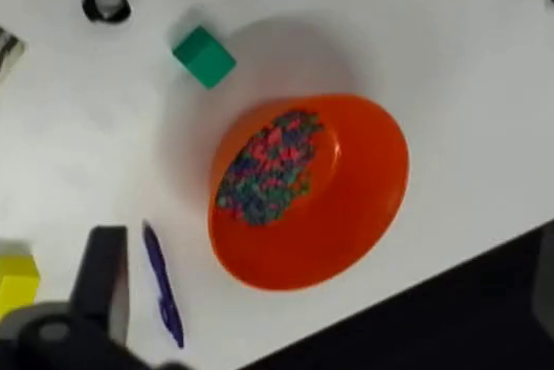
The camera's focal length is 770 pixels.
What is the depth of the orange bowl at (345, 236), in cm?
63.3
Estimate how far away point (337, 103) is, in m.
0.611
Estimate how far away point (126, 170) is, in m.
0.599
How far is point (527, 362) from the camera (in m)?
2.379
